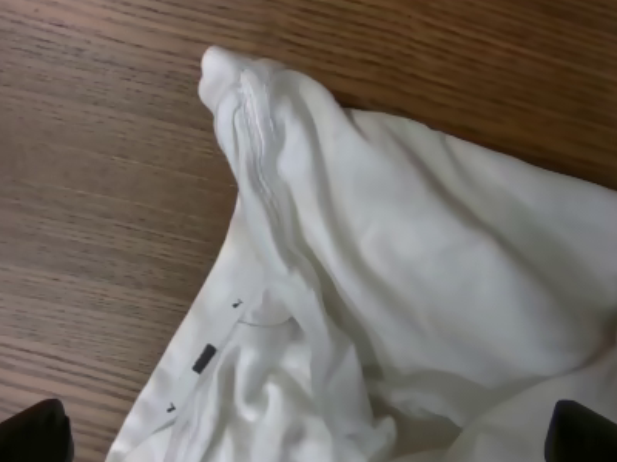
From fingertips to the white garment at (446,288), what's the distance? A rough figure will do. Answer: 4 inches
